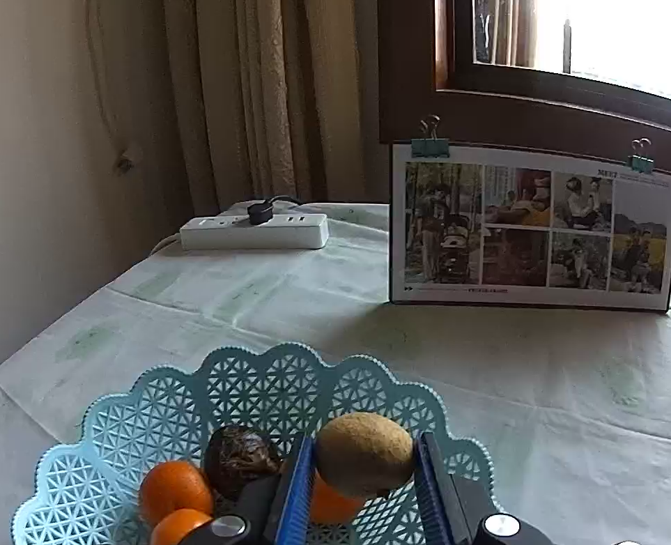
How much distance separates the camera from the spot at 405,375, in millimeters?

294 millimeters.

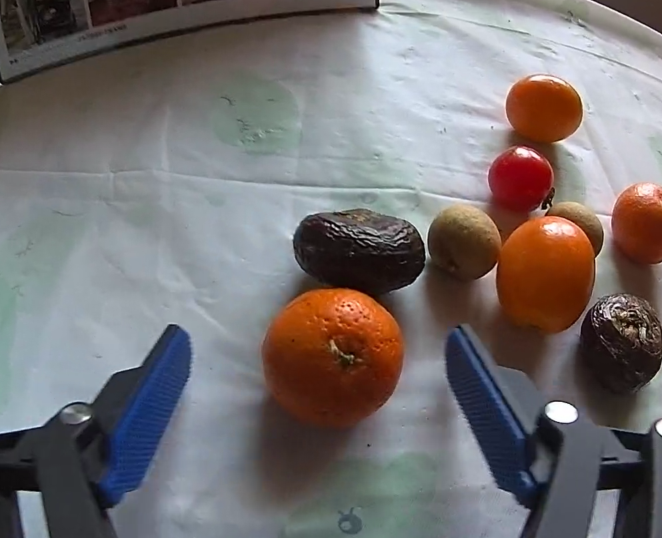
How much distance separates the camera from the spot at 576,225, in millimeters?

128 millimeters.

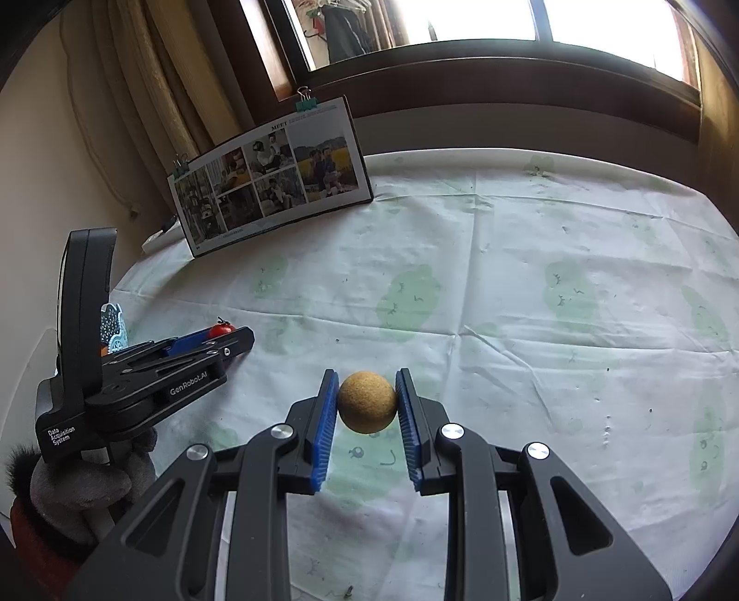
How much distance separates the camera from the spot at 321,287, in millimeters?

245 millimeters.

